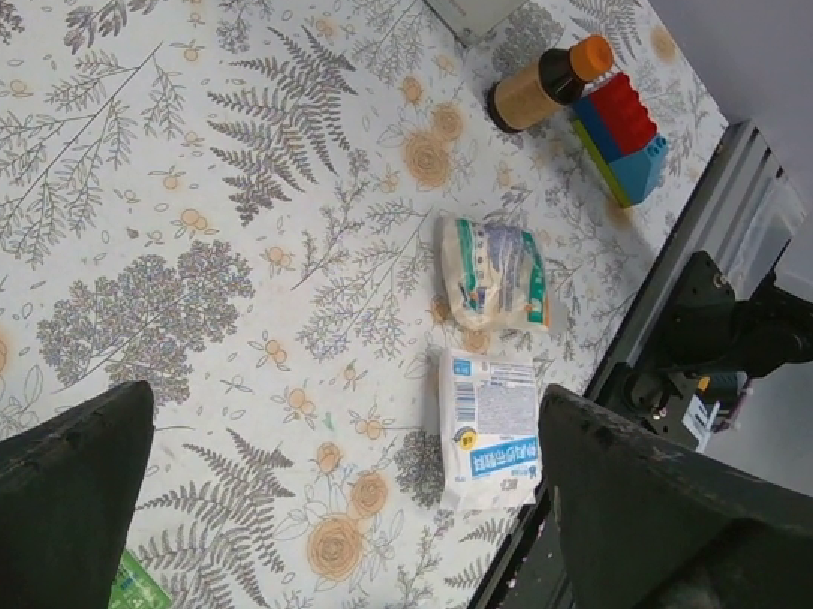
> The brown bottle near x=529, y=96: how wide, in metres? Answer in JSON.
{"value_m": 0.041}
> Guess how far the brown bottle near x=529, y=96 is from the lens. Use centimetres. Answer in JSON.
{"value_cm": 50.2}
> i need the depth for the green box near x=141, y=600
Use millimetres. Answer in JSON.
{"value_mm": 338}
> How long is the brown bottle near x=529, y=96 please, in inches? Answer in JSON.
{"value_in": 4.1}
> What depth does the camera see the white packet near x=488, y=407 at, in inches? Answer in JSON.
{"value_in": 18.3}
